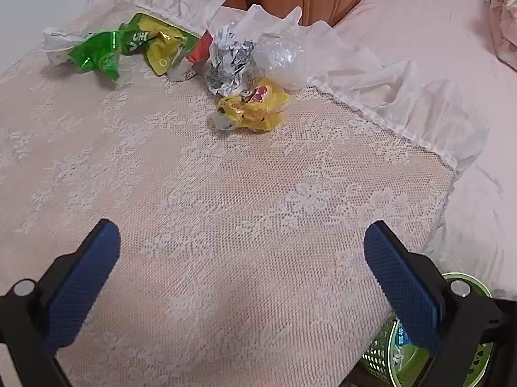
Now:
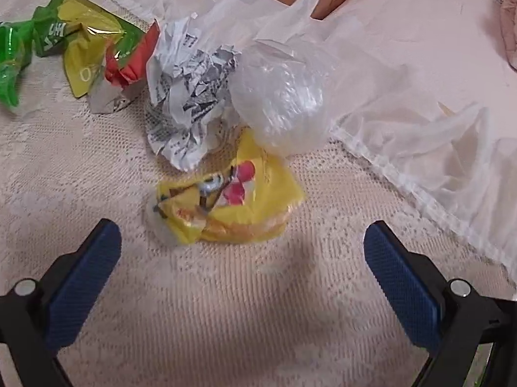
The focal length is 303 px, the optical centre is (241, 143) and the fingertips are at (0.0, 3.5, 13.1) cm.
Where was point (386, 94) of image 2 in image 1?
[343, 61]
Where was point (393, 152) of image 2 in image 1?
[346, 89]
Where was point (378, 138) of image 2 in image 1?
[337, 82]
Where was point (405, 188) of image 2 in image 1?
[355, 107]
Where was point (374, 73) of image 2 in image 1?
[338, 53]
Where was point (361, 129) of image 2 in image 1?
[327, 79]
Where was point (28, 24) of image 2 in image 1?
[121, 32]
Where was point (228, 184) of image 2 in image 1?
[254, 94]
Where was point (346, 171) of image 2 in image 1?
[319, 100]
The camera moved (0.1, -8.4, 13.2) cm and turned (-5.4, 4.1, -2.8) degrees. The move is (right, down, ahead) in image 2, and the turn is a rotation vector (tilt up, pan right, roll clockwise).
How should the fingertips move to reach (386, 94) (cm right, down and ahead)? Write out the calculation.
Same point in image 1: (343, 61)
Lens distortion: large, but it has little effect on this depth
Without the rotation = (343, 61) rotated by (5.4, -4.1, 2.8) degrees = (327, 36)
Shift in x = 327 − 386 = -59 px
Pixels from centre = 327 − 241 = 86 px
Depth = (focal length × move right − pixels from centre × move ahead) ÷ shift = (303 × 0.1 − 86 × 13.2) ÷ (-59) = (30.3 − 1135.2) ÷ (-59) = -1104.9 ÷ (-59) = 18.7 cm
Right of the camera ≈ 9.8 cm
Down from the camera ≈ -3.4 cm
From the fingertips = (right, down, depth) − fingertips = (9.8, -3.4, 18.7) − (0.0, 3.5, 13.1) = (9.8, -6.9, 5.6) cm
Would the fingertips close on that exact spot? no
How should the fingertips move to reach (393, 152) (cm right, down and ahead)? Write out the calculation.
Same point in image 1: (346, 89)
Lens distortion: too large to triangulate
Estimated depth ≈ 16.2 cm
Right of the camera ≈ 8.9 cm
Down from the camera ≈ 0.5 cm
From the fingertips = (right, down, depth) − fingertips = (8.9, 0.5, 16.2) − (0.0, 3.5, 13.1) = (8.9, -3.0, 3.1) cm
Would the fingertips close on that exact spot? no
